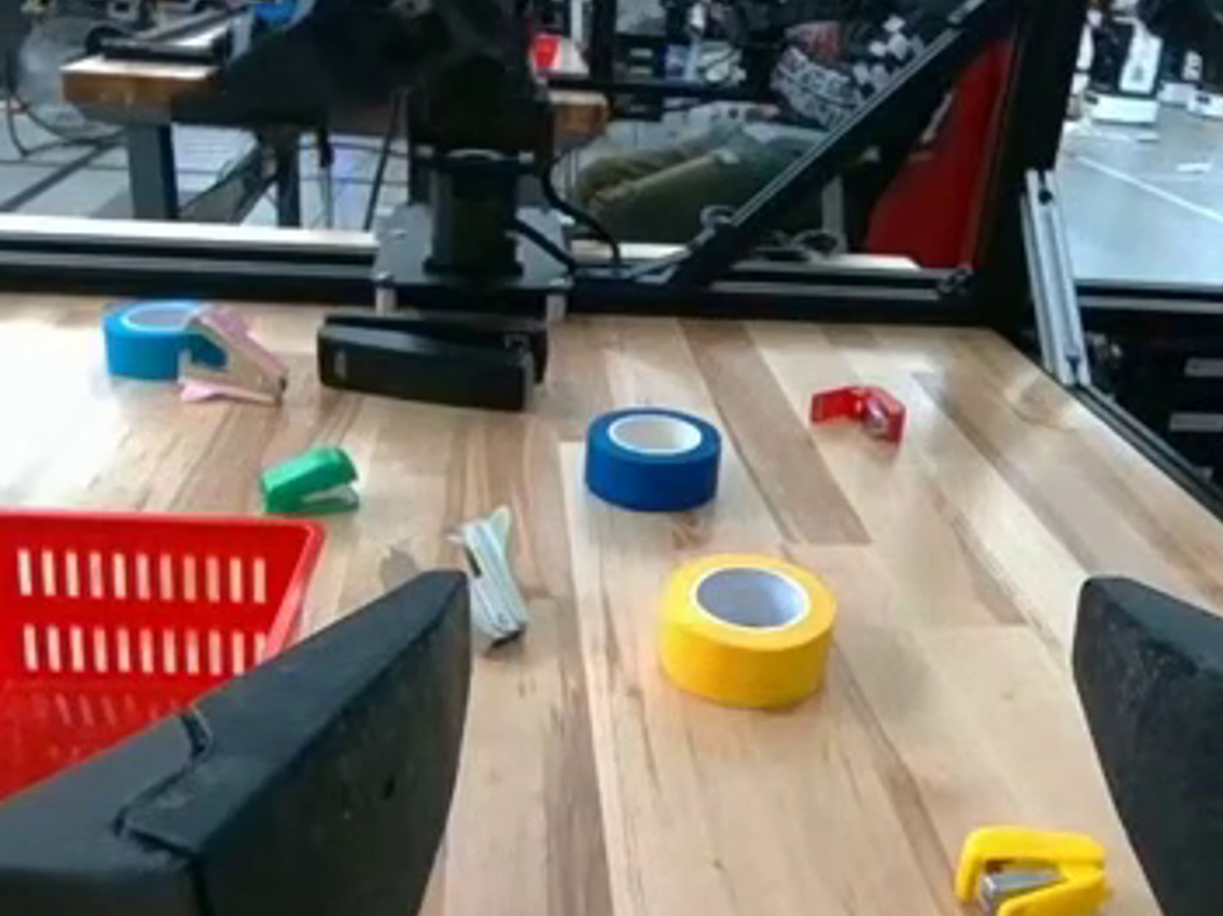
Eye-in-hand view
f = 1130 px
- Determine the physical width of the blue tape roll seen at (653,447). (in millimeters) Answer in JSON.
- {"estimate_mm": 62}
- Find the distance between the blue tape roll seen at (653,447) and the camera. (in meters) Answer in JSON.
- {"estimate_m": 0.523}
